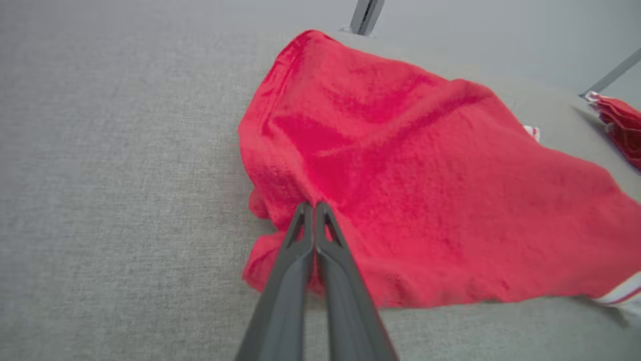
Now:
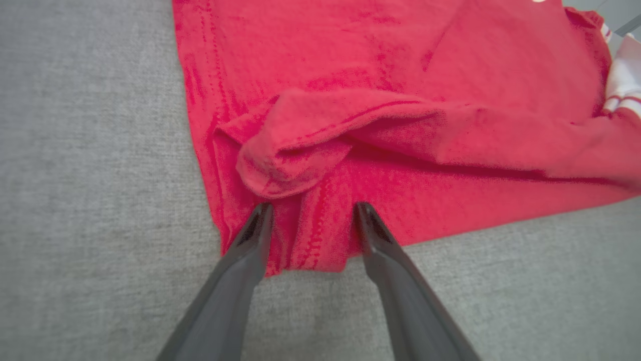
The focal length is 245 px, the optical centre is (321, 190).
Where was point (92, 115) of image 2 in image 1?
[199, 123]
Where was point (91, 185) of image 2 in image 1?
[198, 153]
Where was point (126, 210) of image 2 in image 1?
[214, 166]
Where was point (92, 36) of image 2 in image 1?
[197, 87]
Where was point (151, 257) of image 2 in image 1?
[226, 187]
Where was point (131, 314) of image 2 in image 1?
[214, 211]
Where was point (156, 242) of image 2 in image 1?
[229, 181]
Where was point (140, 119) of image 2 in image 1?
[222, 126]
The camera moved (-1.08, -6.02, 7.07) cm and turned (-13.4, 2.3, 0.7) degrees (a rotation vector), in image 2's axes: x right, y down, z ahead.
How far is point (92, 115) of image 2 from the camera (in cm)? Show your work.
Match in image 1: (199, 123)
Lens distortion: too large to triangulate
Depth: about 9.0 cm
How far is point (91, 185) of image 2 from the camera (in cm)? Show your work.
Match in image 1: (198, 153)
Lens distortion: too large to triangulate
Depth: about 8.2 cm
